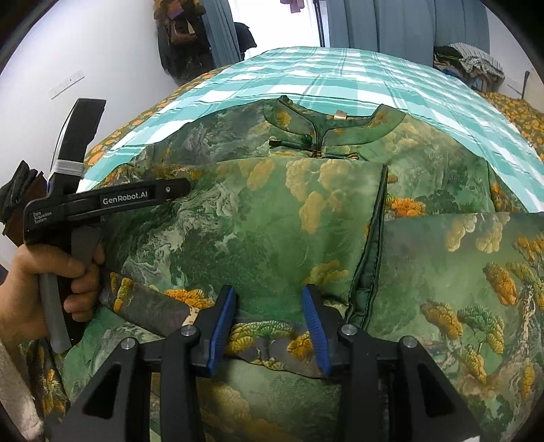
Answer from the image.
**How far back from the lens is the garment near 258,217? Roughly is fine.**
Approximately 12 centimeters

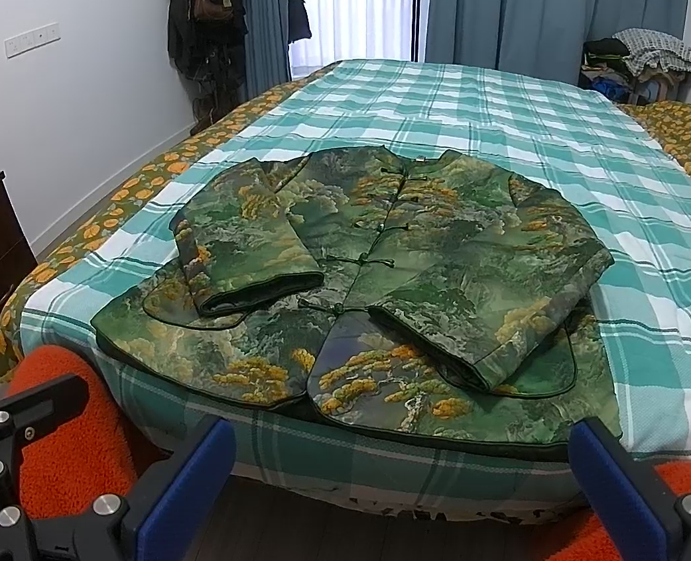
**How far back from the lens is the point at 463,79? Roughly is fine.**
Approximately 152 centimeters

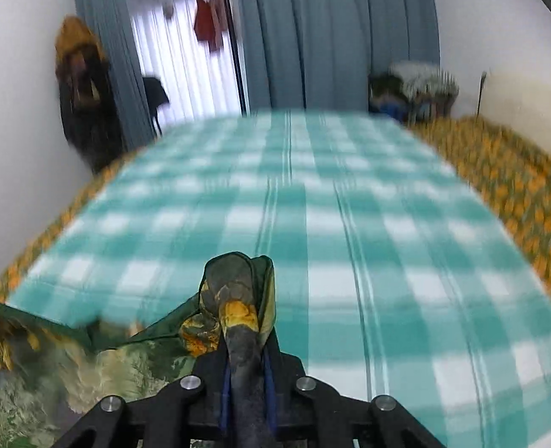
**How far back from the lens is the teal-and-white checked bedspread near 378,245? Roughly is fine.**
Approximately 47 centimeters

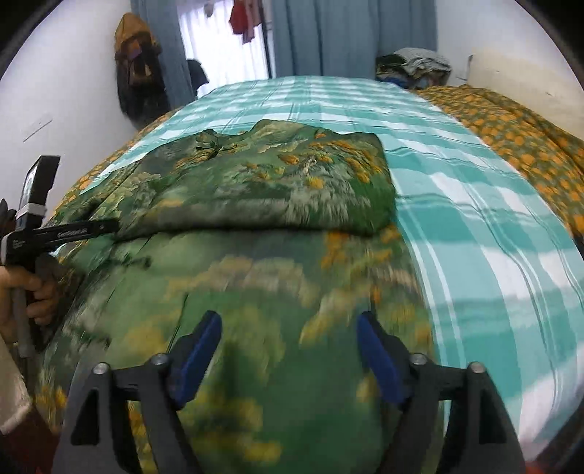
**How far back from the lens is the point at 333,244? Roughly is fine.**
Approximately 19 centimeters

